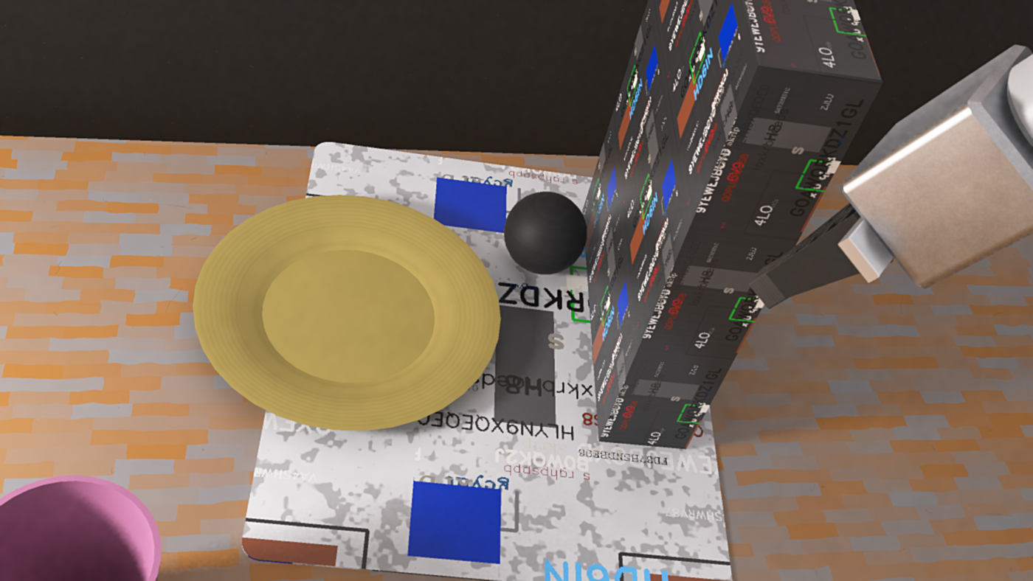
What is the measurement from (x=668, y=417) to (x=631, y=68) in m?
0.22

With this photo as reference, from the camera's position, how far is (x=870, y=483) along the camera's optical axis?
2.317ft

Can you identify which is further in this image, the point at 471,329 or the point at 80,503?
the point at 471,329

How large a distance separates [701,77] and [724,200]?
0.07 metres

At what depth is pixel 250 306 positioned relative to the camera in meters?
0.70

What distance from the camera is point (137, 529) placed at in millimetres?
524

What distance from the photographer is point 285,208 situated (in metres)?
0.75

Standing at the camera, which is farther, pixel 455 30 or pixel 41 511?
pixel 455 30

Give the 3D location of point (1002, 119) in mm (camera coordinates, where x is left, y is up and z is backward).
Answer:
(-165, 58, -379)

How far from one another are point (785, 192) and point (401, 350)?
0.28 meters

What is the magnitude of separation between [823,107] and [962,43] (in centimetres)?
77.3

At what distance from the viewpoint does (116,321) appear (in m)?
0.69

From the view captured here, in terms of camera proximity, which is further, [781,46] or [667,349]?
[667,349]

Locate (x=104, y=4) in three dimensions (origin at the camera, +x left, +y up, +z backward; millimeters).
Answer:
(365, 254, -984)

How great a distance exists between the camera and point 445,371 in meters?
0.69

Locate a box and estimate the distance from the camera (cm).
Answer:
[709, 192], 52.5 cm

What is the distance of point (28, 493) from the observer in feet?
1.68

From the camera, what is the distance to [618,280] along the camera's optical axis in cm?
68.0
